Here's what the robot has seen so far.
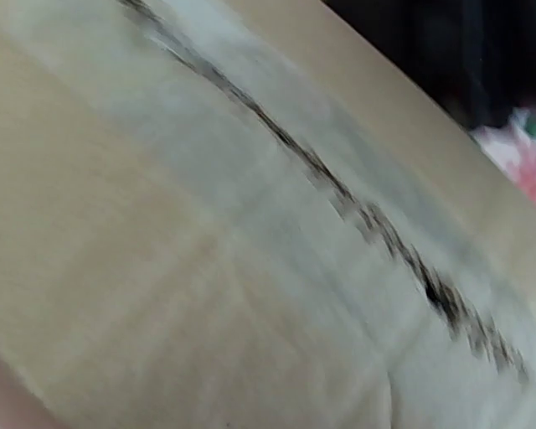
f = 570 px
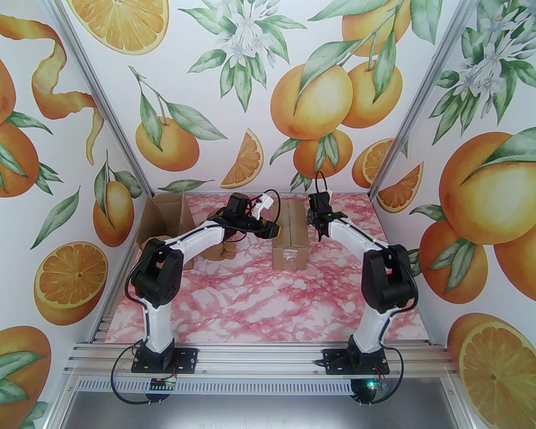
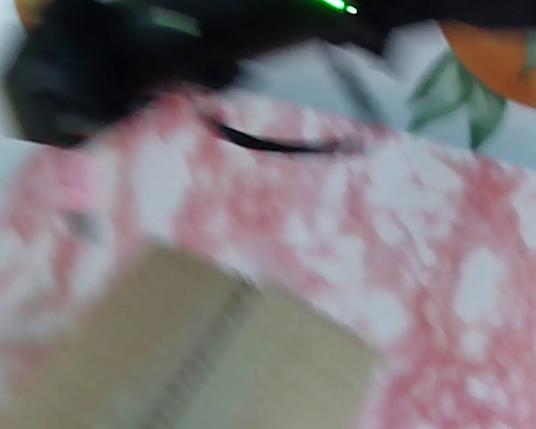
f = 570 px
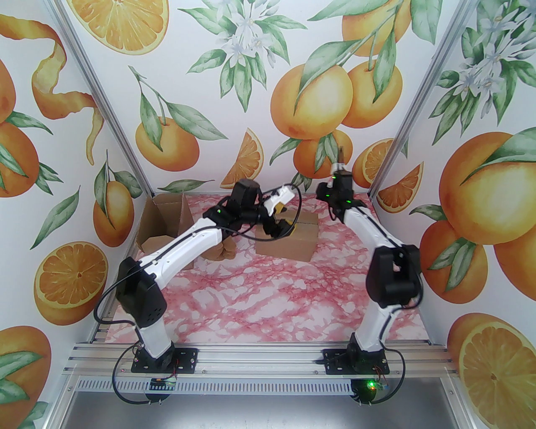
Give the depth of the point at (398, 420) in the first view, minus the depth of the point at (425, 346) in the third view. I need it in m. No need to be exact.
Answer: -0.33 m
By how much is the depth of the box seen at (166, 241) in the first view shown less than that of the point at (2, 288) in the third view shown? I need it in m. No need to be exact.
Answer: 0.37 m
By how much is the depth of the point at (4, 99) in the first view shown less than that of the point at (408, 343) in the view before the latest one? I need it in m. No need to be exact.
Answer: 0.34 m
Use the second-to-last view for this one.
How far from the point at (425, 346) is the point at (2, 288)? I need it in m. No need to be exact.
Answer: 0.37 m
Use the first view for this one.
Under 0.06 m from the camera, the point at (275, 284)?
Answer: nope
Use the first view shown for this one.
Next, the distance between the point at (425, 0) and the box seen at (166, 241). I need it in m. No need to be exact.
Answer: 0.13 m
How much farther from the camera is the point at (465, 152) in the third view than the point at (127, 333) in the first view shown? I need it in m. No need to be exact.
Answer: 0.50 m
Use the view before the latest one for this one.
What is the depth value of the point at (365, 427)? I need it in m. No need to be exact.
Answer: 0.38 m
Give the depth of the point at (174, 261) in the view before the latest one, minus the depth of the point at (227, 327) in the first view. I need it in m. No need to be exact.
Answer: 0.18 m
